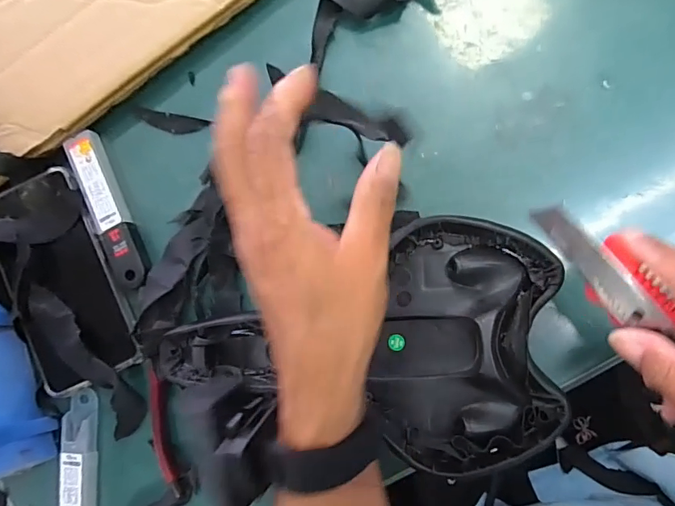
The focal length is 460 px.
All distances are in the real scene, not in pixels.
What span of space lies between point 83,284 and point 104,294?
0.059ft

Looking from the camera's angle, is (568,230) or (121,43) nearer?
(568,230)

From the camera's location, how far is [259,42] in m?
0.382

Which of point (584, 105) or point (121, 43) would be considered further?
point (121, 43)

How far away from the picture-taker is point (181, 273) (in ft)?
1.207

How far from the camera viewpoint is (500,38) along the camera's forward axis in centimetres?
33.0

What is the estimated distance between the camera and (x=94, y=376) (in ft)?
1.215

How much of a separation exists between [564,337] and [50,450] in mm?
401

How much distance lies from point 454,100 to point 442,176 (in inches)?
2.11

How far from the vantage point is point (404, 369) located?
28.3cm

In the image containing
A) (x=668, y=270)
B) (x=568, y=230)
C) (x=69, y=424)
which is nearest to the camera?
(x=668, y=270)

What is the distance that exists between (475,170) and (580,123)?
0.074 meters

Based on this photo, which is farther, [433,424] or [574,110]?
[574,110]

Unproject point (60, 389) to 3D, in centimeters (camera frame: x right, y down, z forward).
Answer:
(-20.8, 10.7, 37.5)

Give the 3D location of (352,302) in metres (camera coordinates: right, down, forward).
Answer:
(0.008, 0.022, 0.202)

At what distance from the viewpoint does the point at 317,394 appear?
20.3 cm

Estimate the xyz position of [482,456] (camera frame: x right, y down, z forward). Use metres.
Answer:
(0.089, 0.124, 0.259)

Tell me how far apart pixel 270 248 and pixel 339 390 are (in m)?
0.069

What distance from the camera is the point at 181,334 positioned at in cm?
32.8

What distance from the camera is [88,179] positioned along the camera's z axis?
0.401 metres

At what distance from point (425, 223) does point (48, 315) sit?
293mm

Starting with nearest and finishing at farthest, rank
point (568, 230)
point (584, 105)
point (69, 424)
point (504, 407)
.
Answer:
1. point (568, 230)
2. point (504, 407)
3. point (584, 105)
4. point (69, 424)

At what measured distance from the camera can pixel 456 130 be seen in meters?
0.330
